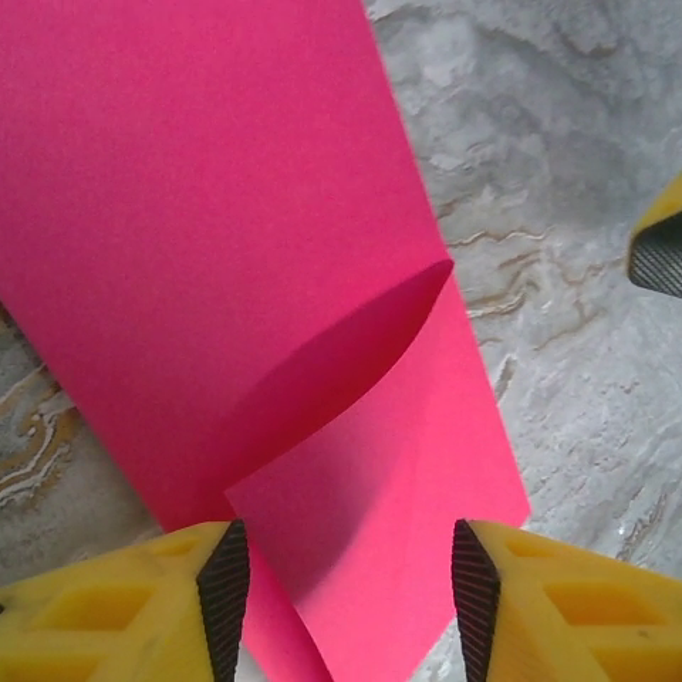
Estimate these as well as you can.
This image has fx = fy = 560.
In the gripper's frame of reference, is the pink sheet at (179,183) up or down from the jaws' axis, and how much, in inches? Return JSON. Positive means down.
Answer: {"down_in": -2.2}
Quick one: lateral offset from the jaws to the pink sheet, in inches? Return JSON. Count right as positive.
Answer: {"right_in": -1.2}
Is the gripper going to be short of the pink sheet even after moving 0.5 inches in the direction it points? Return JSON.
Answer: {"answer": true}
